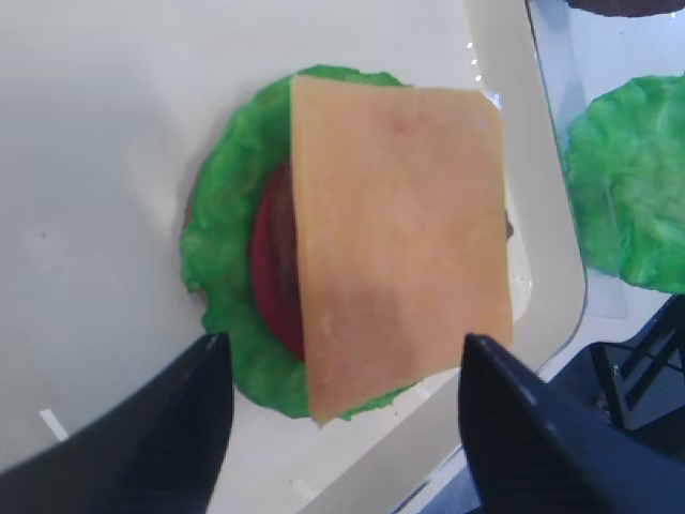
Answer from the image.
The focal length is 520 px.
How far is it from the fingertips to the cheese located at (401, 246)?
A. 0.9 cm B. 7.5 cm C. 3.6 cm D. 1.8 cm
Answer:
C
